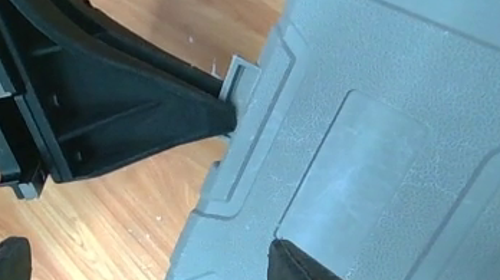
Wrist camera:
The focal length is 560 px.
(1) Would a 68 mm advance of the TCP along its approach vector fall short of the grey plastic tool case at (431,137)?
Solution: No
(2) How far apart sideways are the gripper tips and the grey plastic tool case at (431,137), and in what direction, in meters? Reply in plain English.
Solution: To line the gripper up with the grey plastic tool case at (431,137), it needs to move 0.090 m right.
